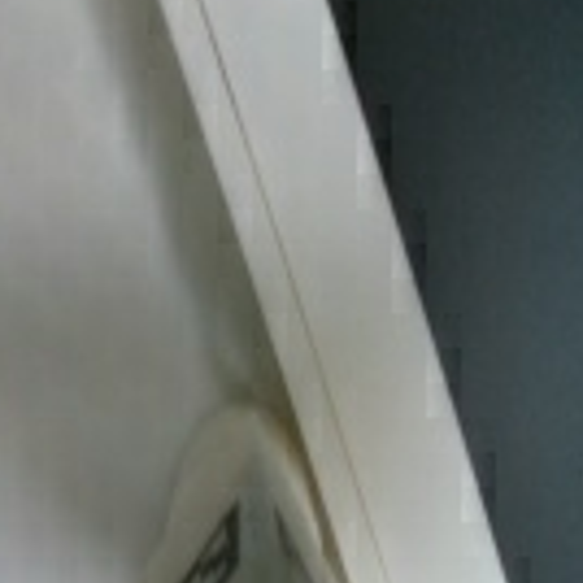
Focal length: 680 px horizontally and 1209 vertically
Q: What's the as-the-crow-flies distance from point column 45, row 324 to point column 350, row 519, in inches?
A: 2.9
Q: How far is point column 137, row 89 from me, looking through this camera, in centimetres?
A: 15.2
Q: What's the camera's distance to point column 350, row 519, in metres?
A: 0.136
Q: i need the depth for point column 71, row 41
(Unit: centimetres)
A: 15.0
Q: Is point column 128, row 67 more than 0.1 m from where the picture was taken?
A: Yes
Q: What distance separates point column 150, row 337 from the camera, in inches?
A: 6.1
